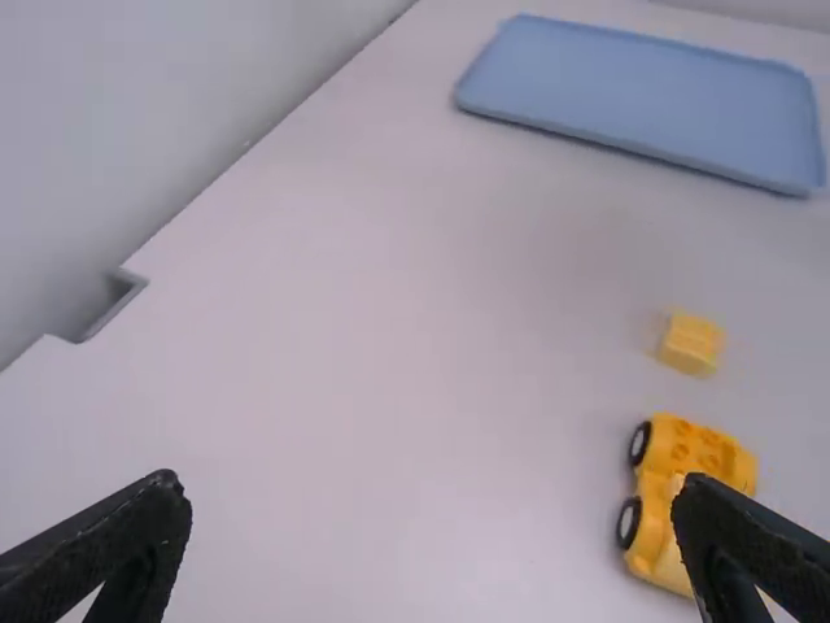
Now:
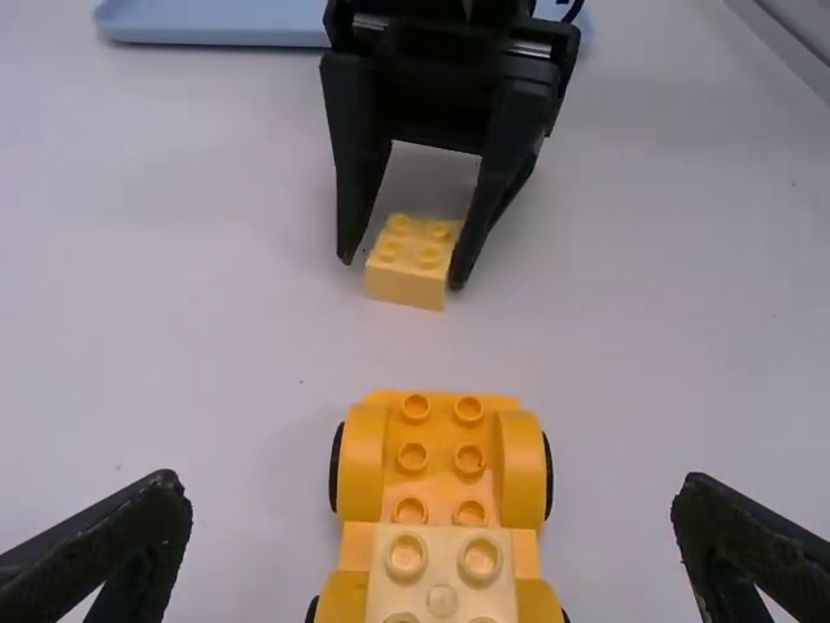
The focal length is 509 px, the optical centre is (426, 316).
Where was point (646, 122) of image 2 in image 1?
out of view
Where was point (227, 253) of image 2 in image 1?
[555, 298]
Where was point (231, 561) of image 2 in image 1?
[572, 473]
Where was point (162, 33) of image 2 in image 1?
[498, 111]
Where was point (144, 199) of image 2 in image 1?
[500, 246]
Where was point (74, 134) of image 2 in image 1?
[449, 184]
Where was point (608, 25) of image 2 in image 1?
out of view
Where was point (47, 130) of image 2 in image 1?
[432, 177]
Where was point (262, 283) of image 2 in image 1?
[577, 324]
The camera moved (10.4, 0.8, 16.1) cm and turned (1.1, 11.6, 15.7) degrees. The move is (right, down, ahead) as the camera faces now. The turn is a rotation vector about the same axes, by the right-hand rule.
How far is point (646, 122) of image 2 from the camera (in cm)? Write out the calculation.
In image 1: out of view, so can't triangulate
Depth: about 32.1 cm
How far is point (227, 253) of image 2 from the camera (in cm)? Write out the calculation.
In image 1: (555, 298)
Lens distortion: small
Corrected for the turn = (555, 298) rotated by (-1.1, -11.6, -15.7) degrees = (442, 289)
Disparity in x = 442 - 227 = 215 px
Pixels from centre = 442 - 426 = 16 px
Depth = (focal length * move right - pixels from centre * move ahead) / disparity = (509 * 10.4 - 16 * 16.1) / 215 = (5293.6 - 257.6) / 215 = 5036 / 215 = 23.4 cm
